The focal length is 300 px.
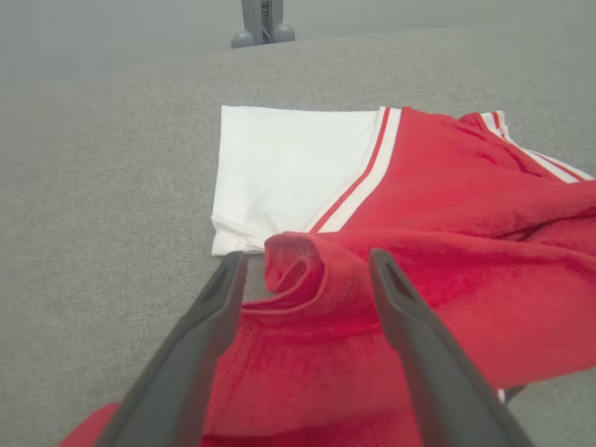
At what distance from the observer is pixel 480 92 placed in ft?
0.839

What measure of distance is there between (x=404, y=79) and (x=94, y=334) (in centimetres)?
28.6

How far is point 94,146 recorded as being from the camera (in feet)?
0.707

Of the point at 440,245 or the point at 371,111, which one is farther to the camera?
the point at 371,111

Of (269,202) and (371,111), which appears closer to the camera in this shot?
(269,202)

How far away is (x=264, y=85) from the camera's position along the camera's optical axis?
0.257 meters

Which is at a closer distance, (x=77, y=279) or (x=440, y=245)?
(x=440, y=245)

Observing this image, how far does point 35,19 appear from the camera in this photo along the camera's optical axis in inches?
17.46

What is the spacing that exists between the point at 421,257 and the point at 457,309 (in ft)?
0.098

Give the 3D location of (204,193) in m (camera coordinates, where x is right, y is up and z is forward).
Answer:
(-0.057, 0.018, 0.192)

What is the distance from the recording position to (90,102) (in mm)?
247

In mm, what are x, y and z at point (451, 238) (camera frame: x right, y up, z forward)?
(70, -7, 135)

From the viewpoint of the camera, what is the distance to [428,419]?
60 mm

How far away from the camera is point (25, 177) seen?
0.200 metres

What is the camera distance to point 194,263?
6.56 inches

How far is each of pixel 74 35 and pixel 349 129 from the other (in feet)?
1.660

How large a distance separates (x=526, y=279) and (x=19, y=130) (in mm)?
343

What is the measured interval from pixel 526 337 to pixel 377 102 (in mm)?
192

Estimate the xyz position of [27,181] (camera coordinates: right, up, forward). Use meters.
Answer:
(-0.173, 0.027, 0.198)

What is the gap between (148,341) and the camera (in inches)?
5.72

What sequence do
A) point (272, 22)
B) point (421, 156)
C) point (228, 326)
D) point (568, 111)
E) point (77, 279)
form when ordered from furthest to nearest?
point (272, 22) > point (568, 111) > point (421, 156) > point (77, 279) > point (228, 326)

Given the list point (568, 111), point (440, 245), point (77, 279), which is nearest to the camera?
point (440, 245)

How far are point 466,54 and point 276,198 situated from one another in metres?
0.261
